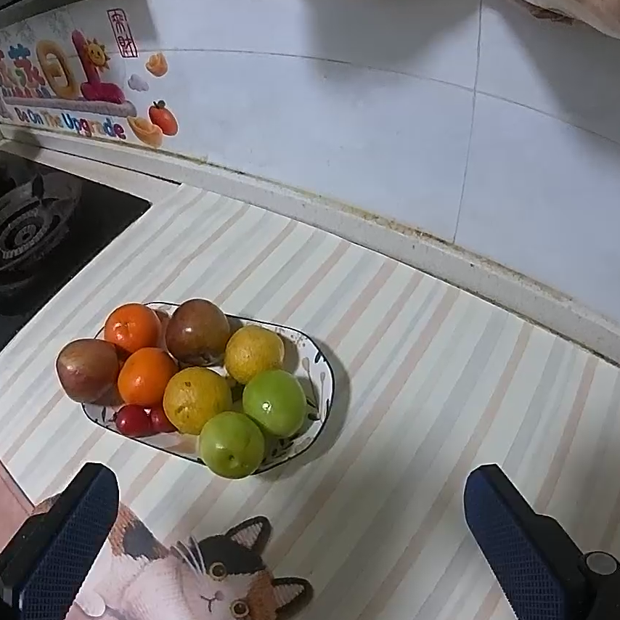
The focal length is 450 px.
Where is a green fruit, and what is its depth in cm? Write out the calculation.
Location: (274, 398)
Endpoints: (251, 380), (303, 422)
Size in the image = √((303 − 251)² + (422 − 380)²) = 67 px
Actual size ≈ 5.7 cm
Depth = focal length × actual size / size in the image = 450 × 5.7 / 67 = 38.3 cm
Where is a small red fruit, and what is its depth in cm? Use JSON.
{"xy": [133, 421], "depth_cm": 39.2}
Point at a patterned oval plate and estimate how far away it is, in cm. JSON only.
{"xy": [306, 359], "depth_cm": 43.3}
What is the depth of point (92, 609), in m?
0.331
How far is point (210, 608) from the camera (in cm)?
32.9
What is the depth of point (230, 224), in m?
0.589
